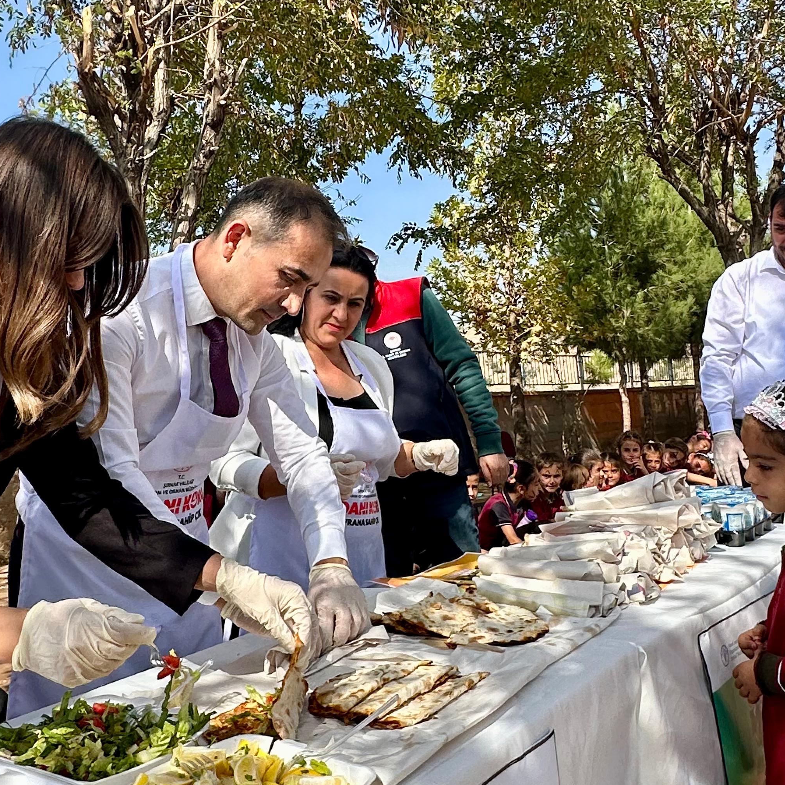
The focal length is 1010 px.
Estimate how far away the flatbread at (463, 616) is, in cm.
198.7
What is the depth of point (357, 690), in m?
1.62
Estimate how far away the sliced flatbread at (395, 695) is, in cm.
159.3
